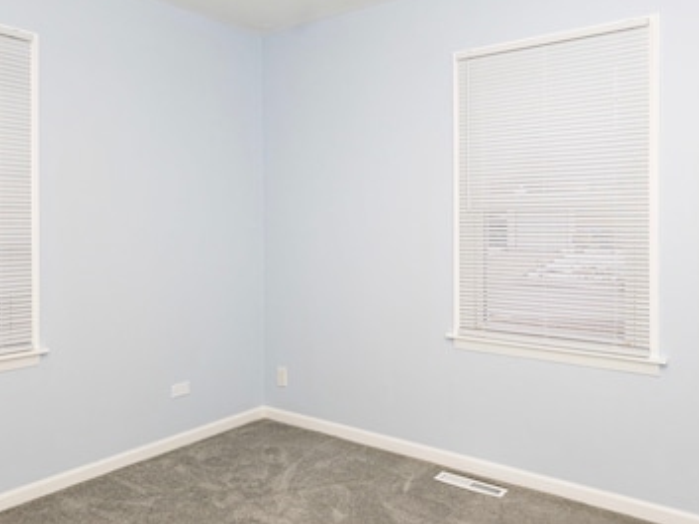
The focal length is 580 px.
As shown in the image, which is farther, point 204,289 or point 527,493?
point 204,289

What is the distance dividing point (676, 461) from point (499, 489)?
33.7 inches

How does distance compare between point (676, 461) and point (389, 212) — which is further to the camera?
point (389, 212)

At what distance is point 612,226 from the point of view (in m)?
2.72

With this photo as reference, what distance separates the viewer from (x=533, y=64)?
2921mm

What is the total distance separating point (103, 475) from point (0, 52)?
2257 mm

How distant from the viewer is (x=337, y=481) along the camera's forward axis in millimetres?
3129

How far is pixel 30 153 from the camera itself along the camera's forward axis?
2.96 metres

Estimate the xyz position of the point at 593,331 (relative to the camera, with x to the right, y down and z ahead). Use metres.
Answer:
(1.19, 0.34, 2.80)

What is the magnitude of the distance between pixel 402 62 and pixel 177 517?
272 cm

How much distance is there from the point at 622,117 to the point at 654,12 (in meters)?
0.48

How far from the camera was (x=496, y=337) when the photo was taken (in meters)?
3.12

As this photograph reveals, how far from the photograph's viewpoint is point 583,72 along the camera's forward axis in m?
2.77

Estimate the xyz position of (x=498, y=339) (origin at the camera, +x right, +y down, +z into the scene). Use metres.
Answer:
(0.80, 0.41, 3.11)

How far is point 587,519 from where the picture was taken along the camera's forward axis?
2.69 metres

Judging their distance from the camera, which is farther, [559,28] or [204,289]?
[204,289]

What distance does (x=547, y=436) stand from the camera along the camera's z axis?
2964 millimetres

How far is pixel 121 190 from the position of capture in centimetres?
334

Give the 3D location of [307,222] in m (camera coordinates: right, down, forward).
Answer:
(-0.28, -0.27, 3.91)

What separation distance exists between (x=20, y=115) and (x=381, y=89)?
1.95 meters

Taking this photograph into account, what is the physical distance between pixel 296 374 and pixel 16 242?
1.90 metres
